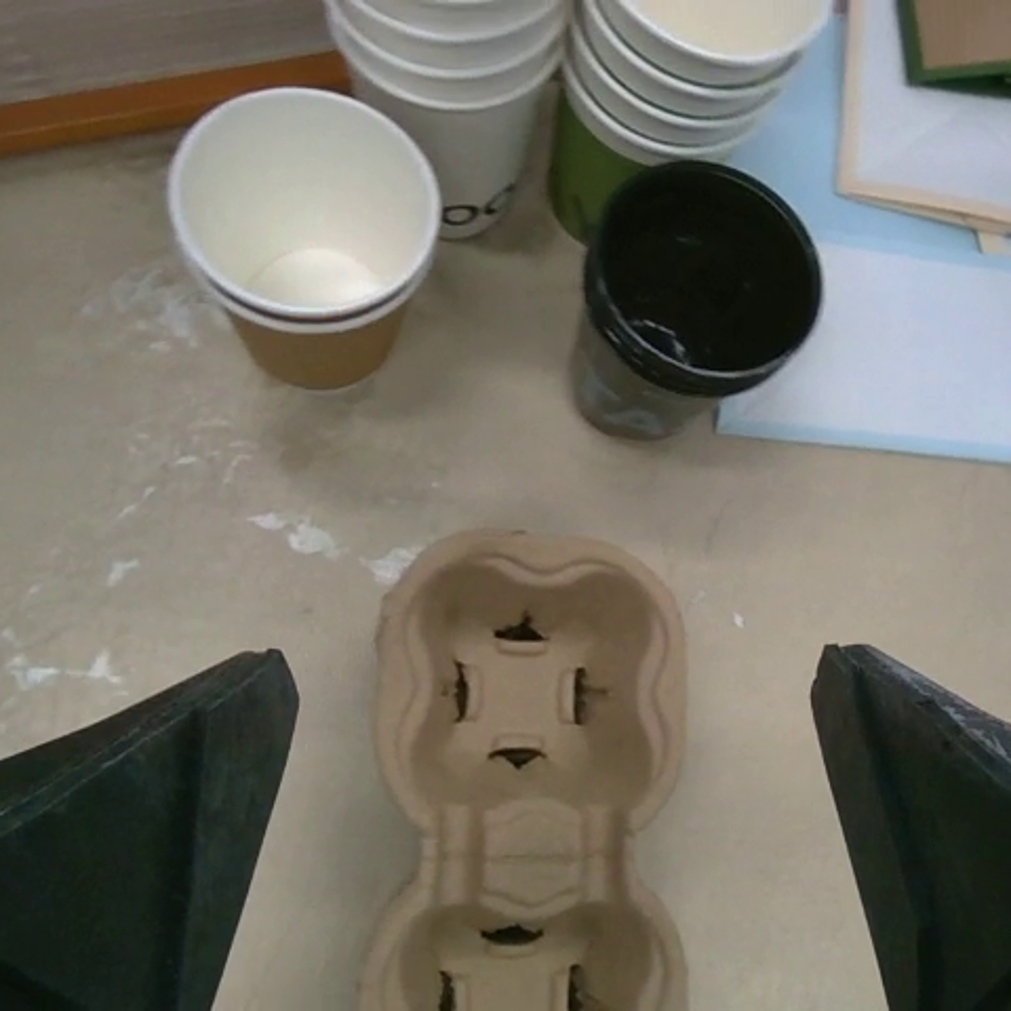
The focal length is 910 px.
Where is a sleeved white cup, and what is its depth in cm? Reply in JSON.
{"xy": [304, 220], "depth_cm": 36.4}
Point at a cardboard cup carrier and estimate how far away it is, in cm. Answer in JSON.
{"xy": [531, 717], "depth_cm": 34.0}
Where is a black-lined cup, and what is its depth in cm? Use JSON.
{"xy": [698, 287], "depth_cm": 39.0}
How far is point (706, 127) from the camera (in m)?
0.329
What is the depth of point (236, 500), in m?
0.376
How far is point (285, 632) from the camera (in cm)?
36.7
